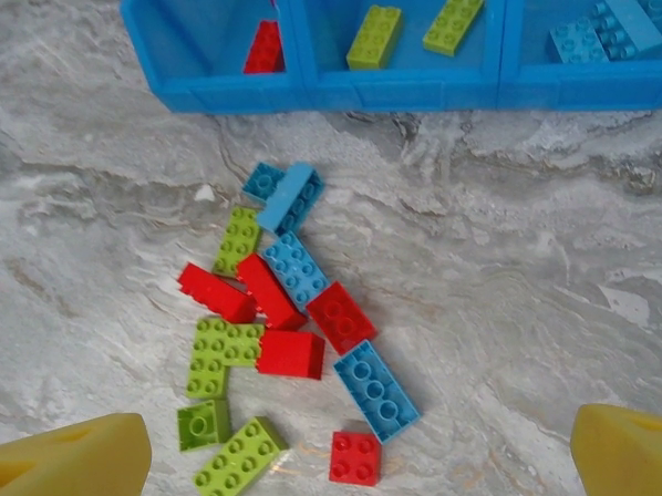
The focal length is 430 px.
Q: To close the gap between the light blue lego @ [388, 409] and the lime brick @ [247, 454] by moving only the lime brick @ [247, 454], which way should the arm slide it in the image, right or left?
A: right
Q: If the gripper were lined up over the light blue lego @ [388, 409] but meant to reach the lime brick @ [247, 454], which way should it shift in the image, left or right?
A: left
